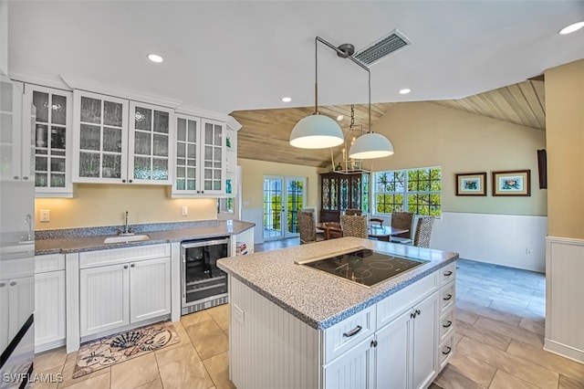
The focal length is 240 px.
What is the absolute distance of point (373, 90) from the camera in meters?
2.65

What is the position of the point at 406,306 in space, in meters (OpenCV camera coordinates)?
(0.69, 0.68, 1.46)

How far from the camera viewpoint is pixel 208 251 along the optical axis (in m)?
2.85

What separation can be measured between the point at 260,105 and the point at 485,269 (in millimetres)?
5073

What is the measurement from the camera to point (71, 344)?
2.12m

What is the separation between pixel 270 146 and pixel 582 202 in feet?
17.5

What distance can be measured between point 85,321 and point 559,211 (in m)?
4.40

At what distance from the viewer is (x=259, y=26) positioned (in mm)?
1615

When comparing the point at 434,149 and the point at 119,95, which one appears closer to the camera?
the point at 119,95

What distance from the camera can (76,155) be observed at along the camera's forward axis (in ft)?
7.85

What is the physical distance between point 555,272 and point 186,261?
3601 millimetres

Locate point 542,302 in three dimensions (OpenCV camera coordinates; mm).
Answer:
(3240, 1399, 3115)

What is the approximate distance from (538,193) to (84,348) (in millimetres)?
6903

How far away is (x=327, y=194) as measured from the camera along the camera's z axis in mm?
8242

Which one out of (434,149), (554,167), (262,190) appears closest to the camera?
(554,167)

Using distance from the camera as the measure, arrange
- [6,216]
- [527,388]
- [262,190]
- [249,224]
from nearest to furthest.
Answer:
[6,216] < [527,388] < [249,224] < [262,190]

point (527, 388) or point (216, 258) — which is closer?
point (527, 388)

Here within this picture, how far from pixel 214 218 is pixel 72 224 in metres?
1.59

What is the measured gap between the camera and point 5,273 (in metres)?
1.02

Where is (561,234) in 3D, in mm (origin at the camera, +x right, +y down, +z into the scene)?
(2425, 357, 2166)

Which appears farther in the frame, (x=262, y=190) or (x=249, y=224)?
(x=262, y=190)

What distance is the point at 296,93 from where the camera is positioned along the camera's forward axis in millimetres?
2732

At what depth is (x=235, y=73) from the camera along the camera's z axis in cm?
227
